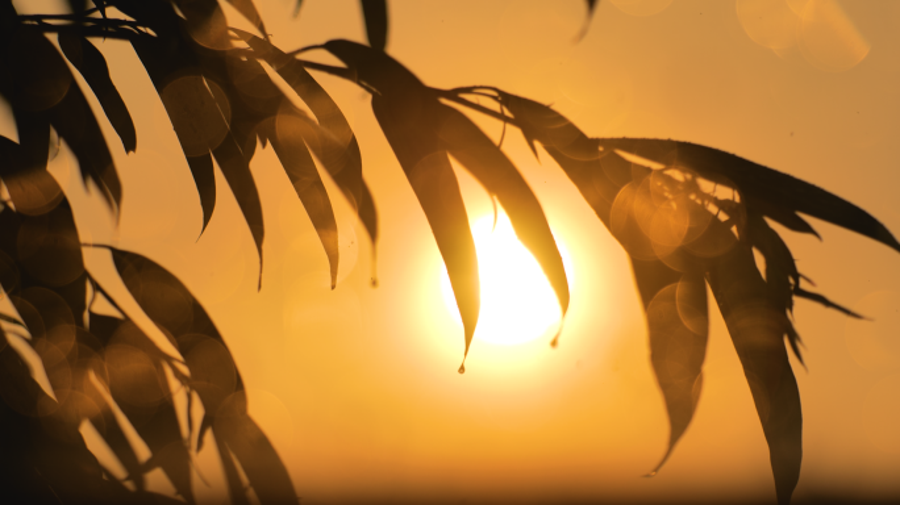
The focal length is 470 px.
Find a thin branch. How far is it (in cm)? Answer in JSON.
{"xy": [82, 20], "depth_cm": 14.7}
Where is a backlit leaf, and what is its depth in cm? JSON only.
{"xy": [461, 146], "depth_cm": 13.1}
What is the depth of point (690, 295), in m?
0.13
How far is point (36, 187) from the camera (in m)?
0.16
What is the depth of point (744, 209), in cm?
13.0
